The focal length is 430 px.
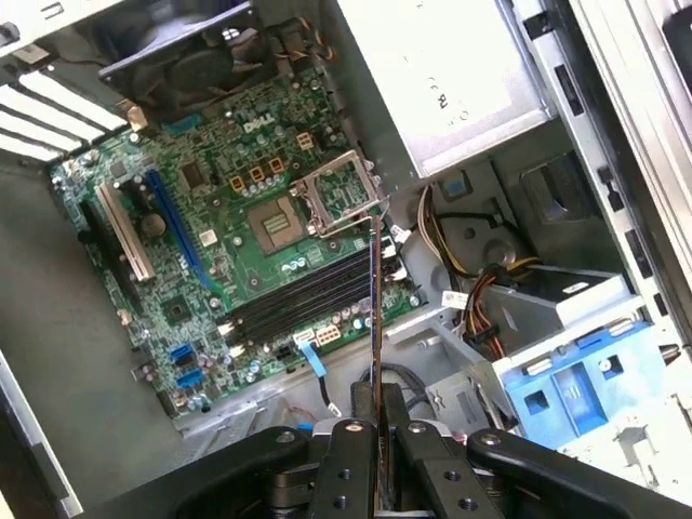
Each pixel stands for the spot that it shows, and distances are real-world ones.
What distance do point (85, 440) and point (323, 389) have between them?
17.6cm

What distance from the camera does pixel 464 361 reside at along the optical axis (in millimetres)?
309

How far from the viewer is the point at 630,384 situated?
0.221m

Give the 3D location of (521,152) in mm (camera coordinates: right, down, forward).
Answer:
(129, -82, 313)

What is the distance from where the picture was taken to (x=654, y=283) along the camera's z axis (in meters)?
0.221

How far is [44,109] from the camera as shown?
285 millimetres

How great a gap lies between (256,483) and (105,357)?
290 millimetres

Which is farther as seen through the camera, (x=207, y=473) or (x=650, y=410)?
(x=650, y=410)

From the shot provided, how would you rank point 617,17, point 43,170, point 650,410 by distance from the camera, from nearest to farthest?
point 617,17
point 650,410
point 43,170

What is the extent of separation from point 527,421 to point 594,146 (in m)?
0.146

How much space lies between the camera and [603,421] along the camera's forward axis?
0.224m

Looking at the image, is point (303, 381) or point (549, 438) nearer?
point (549, 438)

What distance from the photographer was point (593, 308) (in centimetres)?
22.9

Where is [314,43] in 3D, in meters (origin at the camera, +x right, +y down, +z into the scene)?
(-0.024, -0.160, 0.308)

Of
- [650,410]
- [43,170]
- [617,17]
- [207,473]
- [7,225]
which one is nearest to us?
[207,473]

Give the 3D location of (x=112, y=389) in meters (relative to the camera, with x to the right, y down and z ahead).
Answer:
(-0.179, 0.096, 0.324)

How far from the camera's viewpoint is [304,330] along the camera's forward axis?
367mm

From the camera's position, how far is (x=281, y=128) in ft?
1.163

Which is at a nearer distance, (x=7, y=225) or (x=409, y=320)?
(x=7, y=225)

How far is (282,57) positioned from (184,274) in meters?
0.195

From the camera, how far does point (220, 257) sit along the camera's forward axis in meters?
0.367

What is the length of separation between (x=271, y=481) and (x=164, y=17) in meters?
0.229

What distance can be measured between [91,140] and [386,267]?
271 mm
